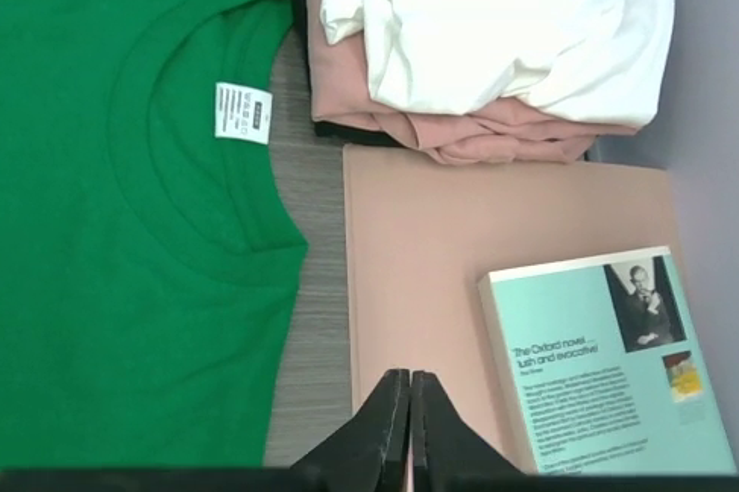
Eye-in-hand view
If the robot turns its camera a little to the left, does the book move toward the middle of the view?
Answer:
no
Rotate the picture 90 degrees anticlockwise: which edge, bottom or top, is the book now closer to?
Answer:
top
